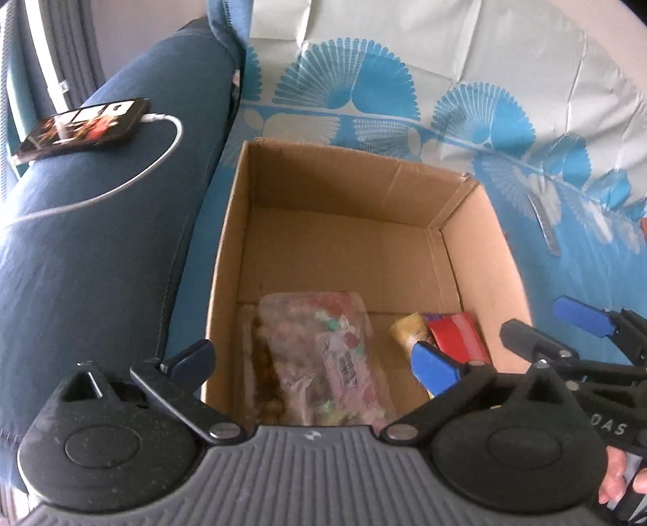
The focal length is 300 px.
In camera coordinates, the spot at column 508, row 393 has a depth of 7.5 cm.
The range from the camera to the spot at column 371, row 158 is 30.8 cm.
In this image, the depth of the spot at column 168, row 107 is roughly 28.8 cm.
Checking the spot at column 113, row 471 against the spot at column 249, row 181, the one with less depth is the spot at column 113, row 471.
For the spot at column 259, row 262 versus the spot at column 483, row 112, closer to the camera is the spot at column 259, row 262.
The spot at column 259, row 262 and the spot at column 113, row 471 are 29.3 cm apart.
